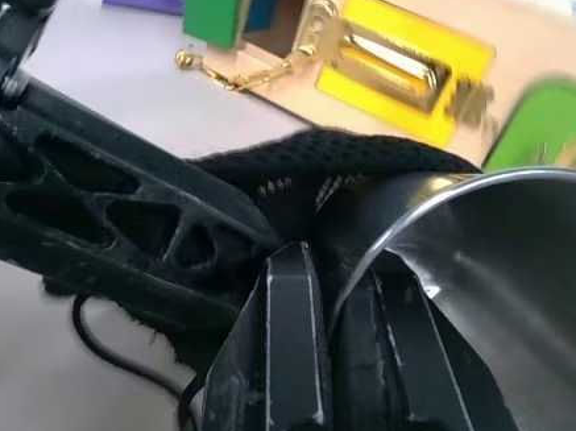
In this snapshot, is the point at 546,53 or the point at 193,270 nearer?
the point at 193,270

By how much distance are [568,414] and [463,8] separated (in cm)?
26.0

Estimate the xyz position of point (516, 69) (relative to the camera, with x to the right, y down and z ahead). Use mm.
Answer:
(130, -84, 299)

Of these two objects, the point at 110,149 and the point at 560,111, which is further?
the point at 560,111

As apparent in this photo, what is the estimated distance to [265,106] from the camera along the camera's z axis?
1.239 feet

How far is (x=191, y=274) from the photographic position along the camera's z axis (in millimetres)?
93

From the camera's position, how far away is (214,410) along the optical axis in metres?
0.059

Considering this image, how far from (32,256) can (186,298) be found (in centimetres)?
2.7

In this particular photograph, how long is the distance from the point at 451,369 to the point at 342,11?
0.306 m

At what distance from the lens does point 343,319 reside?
0.231 ft

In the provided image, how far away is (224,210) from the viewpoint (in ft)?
0.303

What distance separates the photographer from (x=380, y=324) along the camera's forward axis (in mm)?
69

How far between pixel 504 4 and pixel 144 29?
0.898 ft

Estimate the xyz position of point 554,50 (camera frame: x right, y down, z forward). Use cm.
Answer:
(14.6, -9.0, 28.7)

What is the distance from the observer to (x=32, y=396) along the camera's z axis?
157 mm

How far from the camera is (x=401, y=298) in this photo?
0.071 metres

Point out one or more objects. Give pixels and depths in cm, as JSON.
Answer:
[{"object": "metal cup", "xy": [506, 310], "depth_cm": 11.7}]

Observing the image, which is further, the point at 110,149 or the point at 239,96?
the point at 239,96
